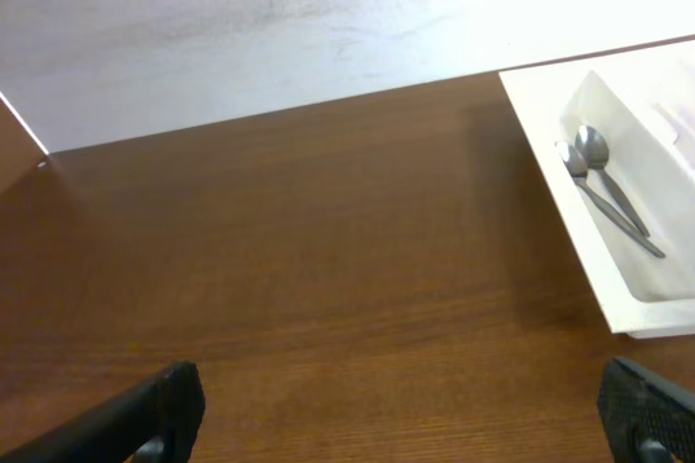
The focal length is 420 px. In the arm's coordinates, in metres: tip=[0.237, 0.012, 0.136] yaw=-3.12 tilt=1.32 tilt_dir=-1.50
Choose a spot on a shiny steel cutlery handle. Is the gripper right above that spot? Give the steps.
Shiny steel cutlery handle: at (602, 204)
Spot straight below the gripper: below the image
Gap right in the image ≈ 0.139 m
Gap up in the image ≈ 0.223 m
Image right, in the arm's axes = (cos(yaw), sin(yaw)) = (cos(-3.12), sin(-3.12)) = (-1.000, -0.022)
Image up, in the arm's axes = (-sin(yaw), cos(yaw)) = (0.022, -1.000)
Move = gap right × image right + gap up × image up = 0.139 × (-1.000, -0.022) + 0.223 × (0.022, -1.000) = (-0.134, -0.226) m
Target = tip + move = (0.237, 0.012) + (-0.134, -0.226) = (0.103, -0.214) m
Distance to move = √((-0.134)² + (-0.226)²) = 0.263 m
Lined up (within 0.02 m)? 0.263 ≥ 0.02, so no
